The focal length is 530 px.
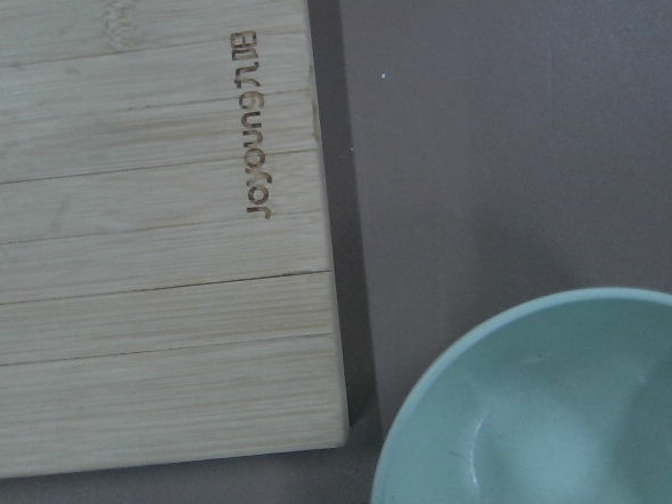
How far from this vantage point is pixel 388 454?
0.565ft

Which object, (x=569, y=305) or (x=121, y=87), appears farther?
(x=121, y=87)

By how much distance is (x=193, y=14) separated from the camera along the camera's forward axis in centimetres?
19.8

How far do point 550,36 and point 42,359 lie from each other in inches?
8.99

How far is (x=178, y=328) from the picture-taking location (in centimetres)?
19.3

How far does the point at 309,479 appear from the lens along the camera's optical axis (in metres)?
0.205

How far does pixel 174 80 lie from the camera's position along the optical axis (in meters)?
0.197

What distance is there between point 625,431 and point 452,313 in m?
0.075

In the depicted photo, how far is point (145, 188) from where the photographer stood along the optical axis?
0.196 m

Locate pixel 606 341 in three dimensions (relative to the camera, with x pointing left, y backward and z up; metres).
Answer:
(-0.092, -0.179, -0.030)

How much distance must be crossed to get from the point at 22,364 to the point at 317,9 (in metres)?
0.175

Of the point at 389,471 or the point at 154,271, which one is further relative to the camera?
the point at 154,271

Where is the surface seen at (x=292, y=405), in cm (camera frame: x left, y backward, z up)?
(1.6, -19.0, -5.5)

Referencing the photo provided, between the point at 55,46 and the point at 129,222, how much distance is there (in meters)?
0.073

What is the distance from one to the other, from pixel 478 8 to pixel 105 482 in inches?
9.32

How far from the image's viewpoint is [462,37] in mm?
210

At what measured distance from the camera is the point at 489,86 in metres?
0.208

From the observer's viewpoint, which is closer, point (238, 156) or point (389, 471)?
point (389, 471)

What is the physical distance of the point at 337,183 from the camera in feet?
0.685

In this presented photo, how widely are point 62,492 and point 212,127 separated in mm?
152

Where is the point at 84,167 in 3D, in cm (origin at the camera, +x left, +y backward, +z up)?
(9.3, -19.7, 3.1)
